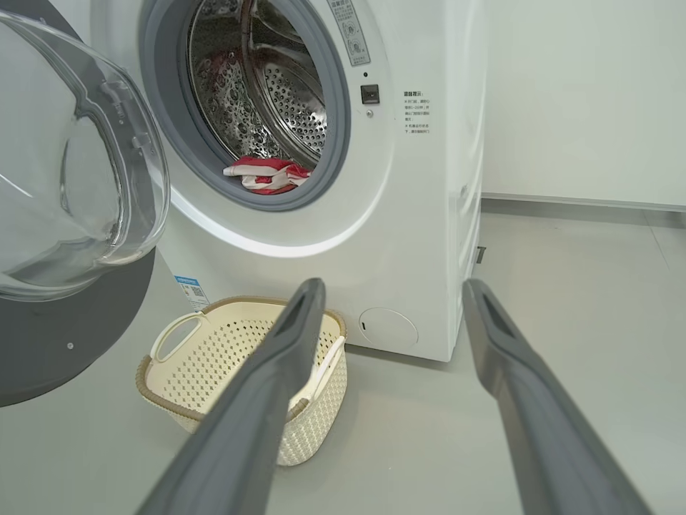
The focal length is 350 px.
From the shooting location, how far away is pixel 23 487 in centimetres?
56.6

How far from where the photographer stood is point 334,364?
504mm

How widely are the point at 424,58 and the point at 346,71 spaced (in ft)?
0.334

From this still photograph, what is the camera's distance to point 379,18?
0.371 meters

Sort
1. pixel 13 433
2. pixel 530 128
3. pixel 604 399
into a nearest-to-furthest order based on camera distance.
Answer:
pixel 604 399, pixel 13 433, pixel 530 128

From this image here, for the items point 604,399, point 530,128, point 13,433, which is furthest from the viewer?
point 530,128

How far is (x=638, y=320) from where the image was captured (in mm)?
637

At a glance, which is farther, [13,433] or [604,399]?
[13,433]

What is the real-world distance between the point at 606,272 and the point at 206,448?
3.198 ft

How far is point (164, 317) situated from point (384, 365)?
0.590 meters

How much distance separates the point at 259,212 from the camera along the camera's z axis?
2.014 feet

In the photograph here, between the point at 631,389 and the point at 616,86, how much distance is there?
680 millimetres

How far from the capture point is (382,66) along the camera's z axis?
1.328ft

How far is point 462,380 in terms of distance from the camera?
1.960ft

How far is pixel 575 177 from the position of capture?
897mm

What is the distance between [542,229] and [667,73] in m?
0.449

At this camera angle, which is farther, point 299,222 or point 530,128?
point 530,128

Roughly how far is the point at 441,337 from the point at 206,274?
480mm

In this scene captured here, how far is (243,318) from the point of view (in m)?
0.690

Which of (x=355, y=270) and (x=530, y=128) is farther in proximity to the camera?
(x=530, y=128)

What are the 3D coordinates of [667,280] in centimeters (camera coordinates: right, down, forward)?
(74.8, 4.9, 71.9)

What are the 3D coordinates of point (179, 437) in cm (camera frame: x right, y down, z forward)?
(-28.1, 30.8, 60.1)

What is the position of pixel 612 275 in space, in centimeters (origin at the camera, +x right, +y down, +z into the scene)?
(64.2, 4.1, 76.6)
